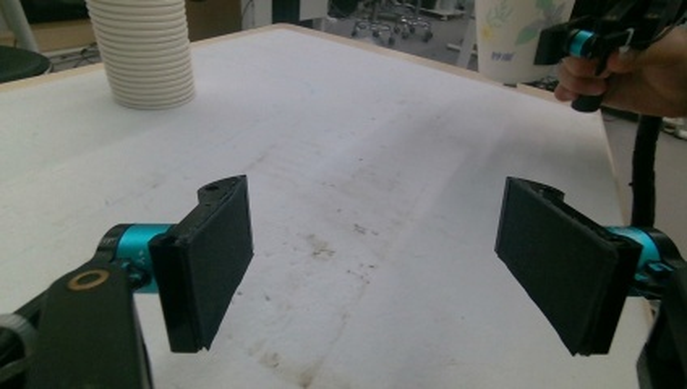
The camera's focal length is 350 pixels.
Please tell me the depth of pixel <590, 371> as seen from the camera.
~16.4 centimetres.
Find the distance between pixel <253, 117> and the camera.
~32.7 centimetres.
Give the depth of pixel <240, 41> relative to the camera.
~51.5 centimetres.
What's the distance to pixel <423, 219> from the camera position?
~23.8 centimetres.
